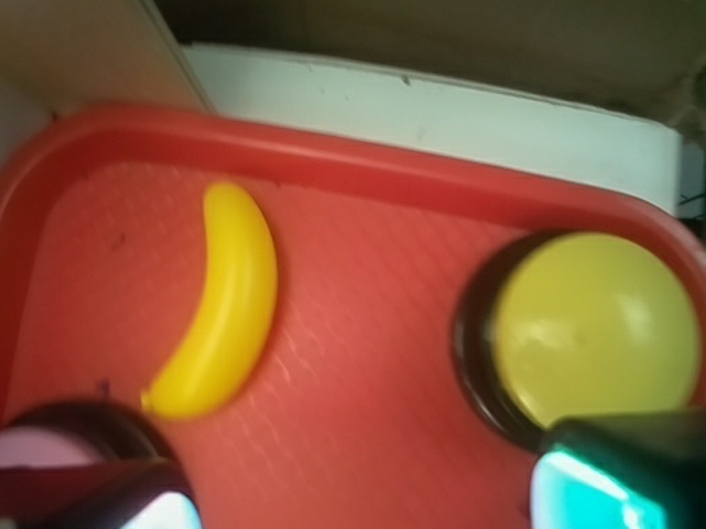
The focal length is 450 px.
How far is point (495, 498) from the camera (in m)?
0.17
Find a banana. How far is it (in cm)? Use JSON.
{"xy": [221, 314], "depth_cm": 15.3}
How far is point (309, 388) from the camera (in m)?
0.17
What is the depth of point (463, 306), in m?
0.17
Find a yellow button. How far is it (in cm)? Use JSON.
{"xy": [592, 329], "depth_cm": 13.7}
